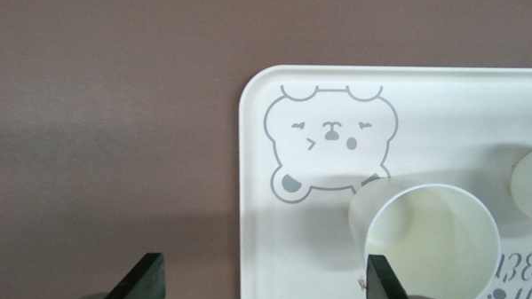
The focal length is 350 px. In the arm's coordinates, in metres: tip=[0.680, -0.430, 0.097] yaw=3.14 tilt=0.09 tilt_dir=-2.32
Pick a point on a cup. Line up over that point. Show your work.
Cup: at (437, 234)
Spot straight below the gripper: (266, 221)
Offset right in the image ≈ 0.122 m
Offset up in the image ≈ -0.008 m
Image right, in the arm's axes = (cos(yaw), sin(yaw)) = (cos(3.14), sin(3.14)) = (-1.000, 0.002)
Image up, in the arm's axes = (-sin(yaw), cos(yaw)) = (-0.002, -1.000)
Move = offset right × image right + offset up × image up = 0.122 × (-1.000, 0.002) + (-0.008) × (-0.002, -1.000) = (-0.122, 0.008) m
Goal = tip + move = (0.680, -0.430) + (-0.122, 0.008) = (0.558, -0.422) m
Length of the move = √((-0.122)² + 0.008²) = 0.122 m
Already lined up (within 0.02 m)? 0.122 ≥ 0.02, so no
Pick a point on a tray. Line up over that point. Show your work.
Tray: at (324, 130)
Spot straight below the gripper: (266, 221)
Offset right in the image ≈ 0.046 m
Offset up in the image ≈ 0.069 m
Image right, in the arm's axes = (cos(yaw), sin(yaw)) = (cos(3.14), sin(3.14)) = (-1.000, 0.002)
Image up, in the arm's axes = (-sin(yaw), cos(yaw)) = (-0.002, -1.000)
Move = offset right × image right + offset up × image up = 0.046 × (-1.000, 0.002) + 0.069 × (-0.002, -1.000) = (-0.046, -0.069) m
Goal = tip + move = (0.680, -0.430) + (-0.046, -0.069) = (0.634, -0.499) m
Length of the move = √((-0.046)² + (-0.069)²) = 0.083 m
Already lined up (within 0.02 m)? 0.083 ≥ 0.02, so no
